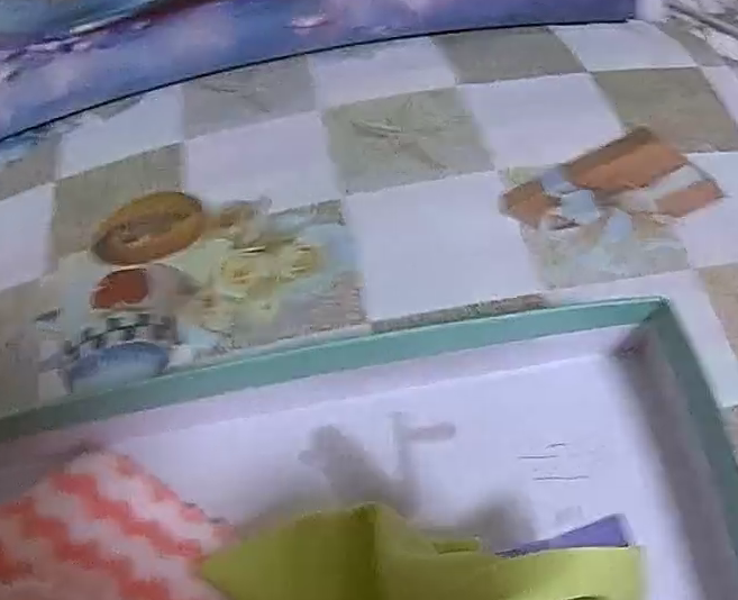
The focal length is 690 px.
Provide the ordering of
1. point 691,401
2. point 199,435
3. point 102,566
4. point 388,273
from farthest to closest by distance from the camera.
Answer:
point 388,273
point 199,435
point 691,401
point 102,566

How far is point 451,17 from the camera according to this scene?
13.74 inches

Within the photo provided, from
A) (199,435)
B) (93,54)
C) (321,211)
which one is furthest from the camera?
(93,54)

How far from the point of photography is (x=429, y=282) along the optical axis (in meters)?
0.260

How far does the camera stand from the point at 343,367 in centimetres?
22.3

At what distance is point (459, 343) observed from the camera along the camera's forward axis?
222mm

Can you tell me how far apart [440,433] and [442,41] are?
22.3cm

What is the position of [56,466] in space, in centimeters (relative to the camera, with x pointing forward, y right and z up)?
(22.3, -11.2, -5.4)

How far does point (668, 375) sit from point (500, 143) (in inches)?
5.25

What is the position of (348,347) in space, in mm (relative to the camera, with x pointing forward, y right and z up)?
(216, -6, -15)

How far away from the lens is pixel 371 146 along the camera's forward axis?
305mm

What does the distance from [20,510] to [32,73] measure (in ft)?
0.802

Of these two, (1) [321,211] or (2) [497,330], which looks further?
(1) [321,211]

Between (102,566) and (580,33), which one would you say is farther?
(580,33)

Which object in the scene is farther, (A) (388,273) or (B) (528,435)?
(A) (388,273)

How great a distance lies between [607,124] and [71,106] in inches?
10.73

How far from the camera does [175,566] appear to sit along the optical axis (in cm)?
18.3

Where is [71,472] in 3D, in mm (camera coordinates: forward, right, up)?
(196, -93, -50)

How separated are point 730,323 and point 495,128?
134mm

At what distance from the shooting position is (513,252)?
0.875ft

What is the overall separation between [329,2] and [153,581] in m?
0.284

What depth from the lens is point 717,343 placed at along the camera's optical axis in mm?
240

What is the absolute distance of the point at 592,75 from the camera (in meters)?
0.327
